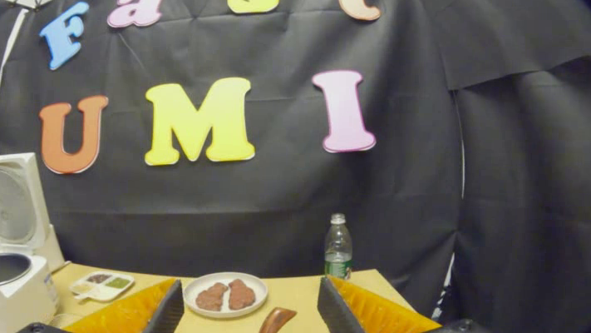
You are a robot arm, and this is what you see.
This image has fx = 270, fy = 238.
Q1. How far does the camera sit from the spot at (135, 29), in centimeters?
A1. I'd say 75.4 centimeters.

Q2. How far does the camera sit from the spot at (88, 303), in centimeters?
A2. I'd say 40.8 centimeters.

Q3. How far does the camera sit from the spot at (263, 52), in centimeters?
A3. I'd say 85.5 centimeters.

